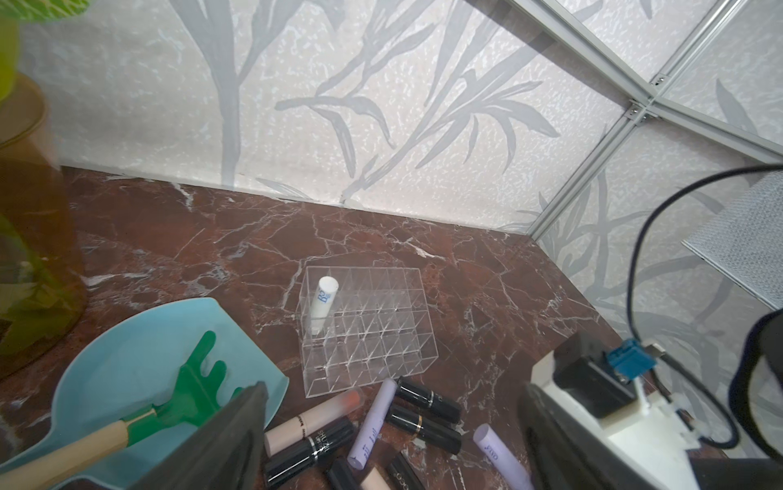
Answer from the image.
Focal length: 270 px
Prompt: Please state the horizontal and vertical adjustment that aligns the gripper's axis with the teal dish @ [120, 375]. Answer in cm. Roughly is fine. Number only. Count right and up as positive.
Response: [-22, -10]

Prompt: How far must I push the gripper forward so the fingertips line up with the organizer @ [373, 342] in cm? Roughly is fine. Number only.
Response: 18

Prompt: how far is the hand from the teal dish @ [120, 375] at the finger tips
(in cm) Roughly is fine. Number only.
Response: 26

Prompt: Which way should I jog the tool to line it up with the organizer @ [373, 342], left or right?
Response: left

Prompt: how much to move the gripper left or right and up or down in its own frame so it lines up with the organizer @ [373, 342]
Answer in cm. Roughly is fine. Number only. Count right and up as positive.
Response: [-2, -16]

